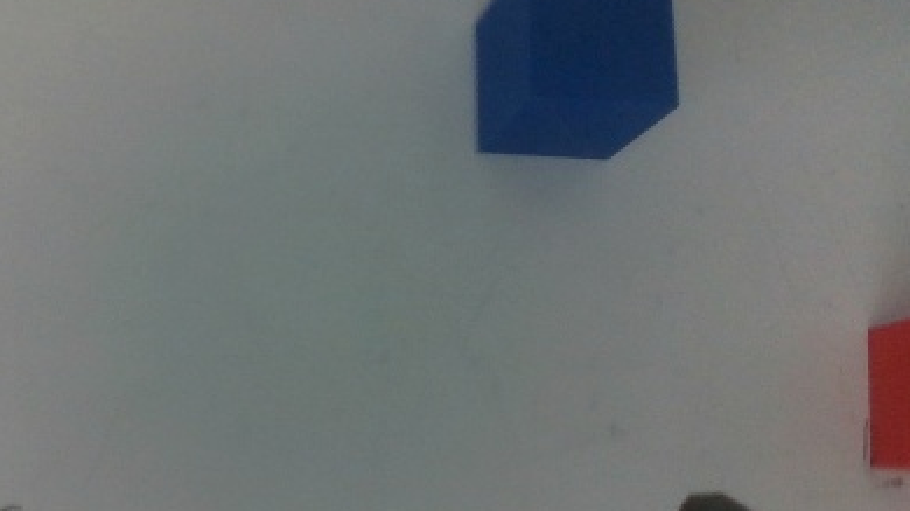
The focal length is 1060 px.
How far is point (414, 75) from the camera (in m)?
0.381
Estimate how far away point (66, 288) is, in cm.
34.3
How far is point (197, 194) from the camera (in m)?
0.357
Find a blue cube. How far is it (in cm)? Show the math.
Location: (572, 52)
Endpoints: (474, 54), (675, 54)
Span in pixels = 675 - 474 = 201 px
Physical span ≈ 7.0 cm
Depth = focal length × physical span / span in pixels = 1060 × 7.0 / 201 = 36.9 cm
